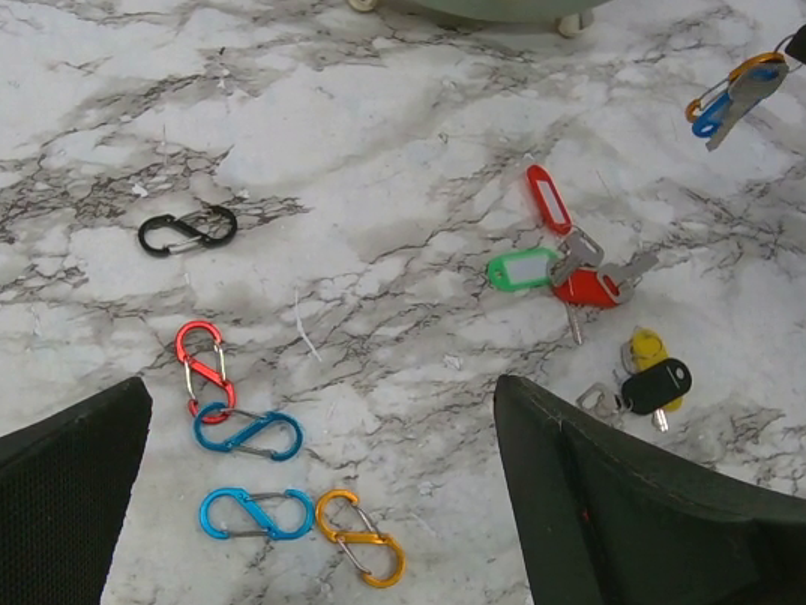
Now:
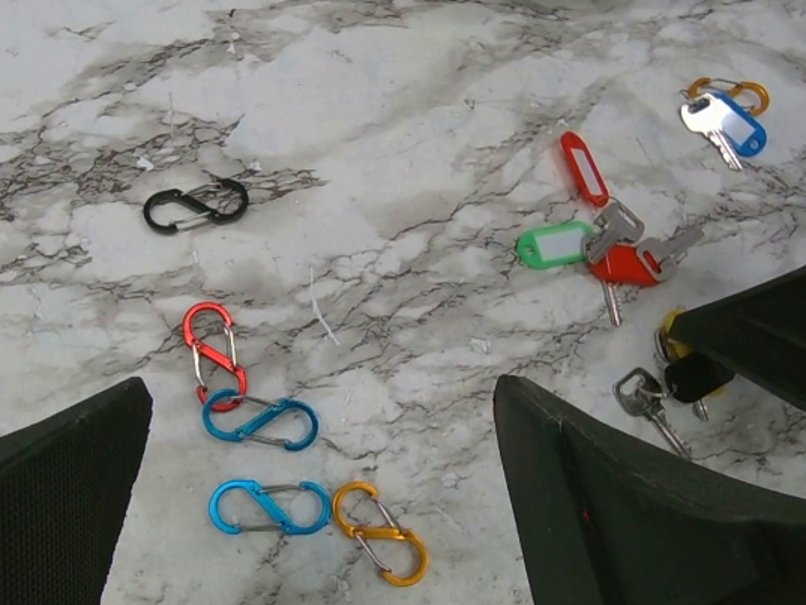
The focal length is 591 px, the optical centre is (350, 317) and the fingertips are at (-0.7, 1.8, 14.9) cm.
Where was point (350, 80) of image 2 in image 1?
[333, 114]
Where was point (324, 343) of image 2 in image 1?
[308, 359]
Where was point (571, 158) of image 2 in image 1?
[536, 189]
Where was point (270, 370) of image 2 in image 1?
[258, 384]
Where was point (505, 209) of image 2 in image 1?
[476, 235]
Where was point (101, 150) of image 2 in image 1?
[98, 178]
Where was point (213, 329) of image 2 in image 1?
[204, 346]
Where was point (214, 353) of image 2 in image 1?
[204, 369]
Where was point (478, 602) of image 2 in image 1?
[452, 602]
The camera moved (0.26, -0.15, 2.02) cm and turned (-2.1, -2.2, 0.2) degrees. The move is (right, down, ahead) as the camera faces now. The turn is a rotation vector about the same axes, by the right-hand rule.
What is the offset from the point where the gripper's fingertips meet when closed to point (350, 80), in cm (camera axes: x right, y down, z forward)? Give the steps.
Match in image 1: (333, 114)
Lens distortion: small, but the parallax is too slight for a reliable depth
Depth by eye ≈ 33.2 cm
Right of the camera = (x - centre x) × depth / focal length = (350 - 350) × 33.2 / 591 = 0.0 cm
Down from the camera = (y - centre y) × depth / focal length = (80 - 317) × 33.2 / 591 = -13.3 cm
Offset = (right, down, depth) - fingertips = (0.0, -13.3, 33.2) - (-0.7, 1.8, 14.9) = (0.7, -15.1, 18.3) cm
Between the fingers? no
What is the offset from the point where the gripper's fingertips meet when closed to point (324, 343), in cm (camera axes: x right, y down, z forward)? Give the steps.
Match in image 1: (308, 359)
Lens distortion: small
With the camera's turn undone = (308, 359) rotated by (2.1, 2.2, -0.2) degrees = (331, 337)
Shift in x = 331 - 324 = 7 px, too small to triangulate
Depth by eye ≈ 28.4 cm
Right of the camera = (x - centre x) × depth / focal length = (324 - 350) × 28.4 / 591 = -1.2 cm
Down from the camera = (y - centre y) × depth / focal length = (343 - 317) × 28.4 / 591 = 1.2 cm
Offset = (right, down, depth) - fingertips = (-1.2, 1.2, 28.4) - (-0.7, 1.8, 14.9) = (-0.5, -0.6, 13.5) cm
Between the fingers? no
